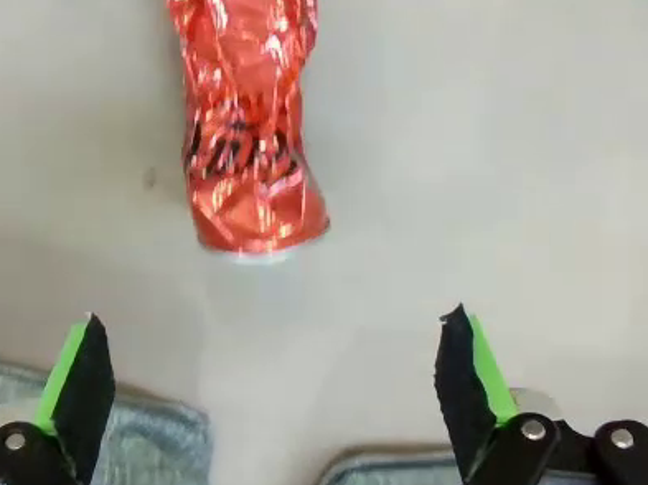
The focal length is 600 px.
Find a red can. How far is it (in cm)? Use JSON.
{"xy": [241, 117], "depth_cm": 19.7}
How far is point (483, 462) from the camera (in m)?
0.09
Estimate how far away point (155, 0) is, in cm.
22.3
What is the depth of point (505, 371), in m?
0.31
